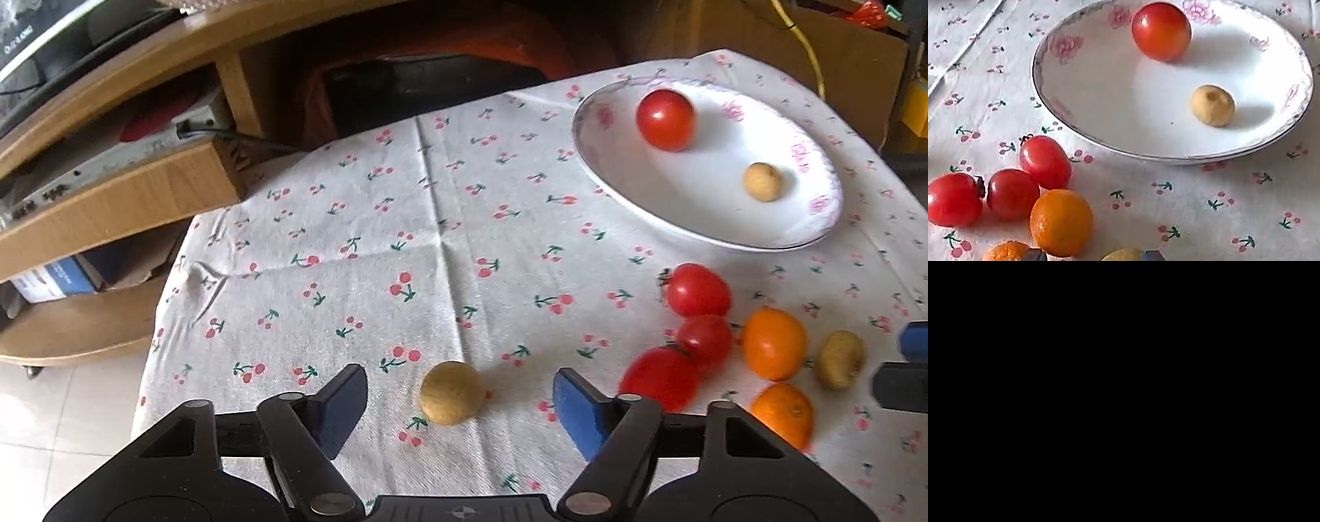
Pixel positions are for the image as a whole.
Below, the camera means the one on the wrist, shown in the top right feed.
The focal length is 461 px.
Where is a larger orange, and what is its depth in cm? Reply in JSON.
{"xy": [1061, 223], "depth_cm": 21.9}
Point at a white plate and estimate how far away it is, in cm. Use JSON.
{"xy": [1088, 96], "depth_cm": 30.8}
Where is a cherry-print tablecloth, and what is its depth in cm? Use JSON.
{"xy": [1304, 219], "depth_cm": 23.6}
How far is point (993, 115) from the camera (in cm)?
31.6
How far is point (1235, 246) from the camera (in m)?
0.231
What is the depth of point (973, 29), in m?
0.399
